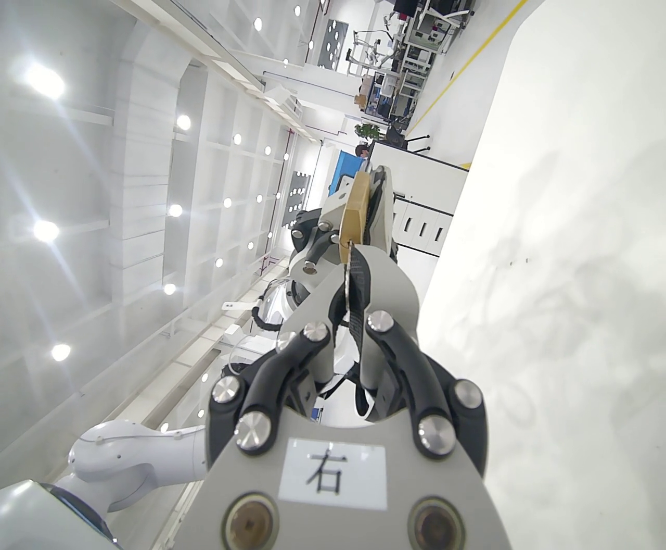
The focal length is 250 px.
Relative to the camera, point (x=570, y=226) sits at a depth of 8.0 in.
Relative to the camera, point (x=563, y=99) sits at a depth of 9.4 in.
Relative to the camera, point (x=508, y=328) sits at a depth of 9.8 in.
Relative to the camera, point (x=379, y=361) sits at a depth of 3.3 in.
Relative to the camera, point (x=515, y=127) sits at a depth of 12.6 in.
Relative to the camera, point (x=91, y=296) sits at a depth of 128.8 in.
